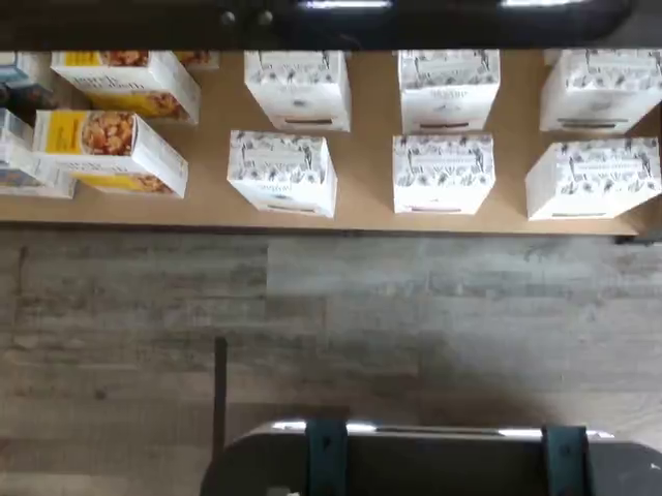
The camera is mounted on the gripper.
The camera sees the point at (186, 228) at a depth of 105 cm.
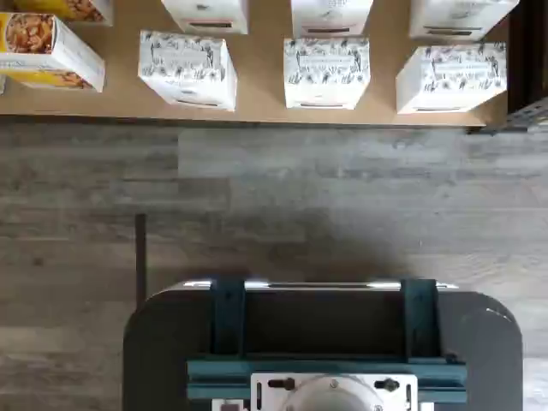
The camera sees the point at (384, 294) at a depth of 64 cm.
